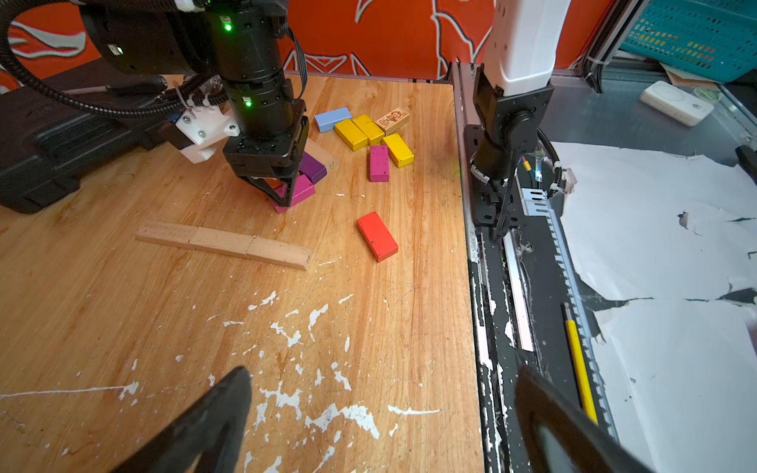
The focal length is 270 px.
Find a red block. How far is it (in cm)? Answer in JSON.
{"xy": [377, 235], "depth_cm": 34.4}
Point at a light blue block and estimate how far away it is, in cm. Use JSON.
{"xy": [327, 119], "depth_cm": 46.3}
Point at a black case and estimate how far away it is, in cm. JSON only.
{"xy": [69, 150], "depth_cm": 37.0}
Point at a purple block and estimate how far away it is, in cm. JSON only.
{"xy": [379, 151], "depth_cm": 42.3}
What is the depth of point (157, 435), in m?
0.065
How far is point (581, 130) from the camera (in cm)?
48.5
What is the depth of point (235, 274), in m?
0.327
